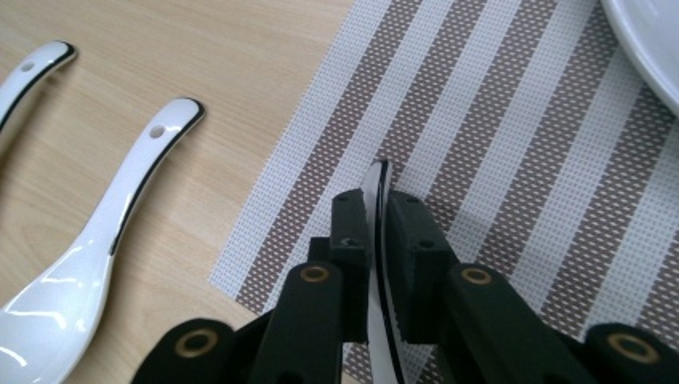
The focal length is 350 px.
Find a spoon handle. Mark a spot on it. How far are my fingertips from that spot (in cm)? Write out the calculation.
Where the fingertips would meet: at (366, 212), depth ≈ 11.2 cm
Spoon handle: at (183, 112), depth ≈ 14.2 cm
Forward = object depth - fingertip depth = 14.2 - 11.2 = 3.0 cm
Right of the fingertips ≈ -7.2 cm
Down from the fingertips ≈ -3.9 cm
Straight-line distance = √(forward² + right² + down²) = √(3.0² + (-7.2)² + (-3.9)²) = 8.7 cm
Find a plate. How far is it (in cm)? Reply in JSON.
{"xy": [644, 20], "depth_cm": 9.7}
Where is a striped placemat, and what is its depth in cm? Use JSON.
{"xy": [489, 92], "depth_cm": 12.1}
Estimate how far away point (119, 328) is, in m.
0.136
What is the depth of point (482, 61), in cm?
12.4
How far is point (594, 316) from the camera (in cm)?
10.1
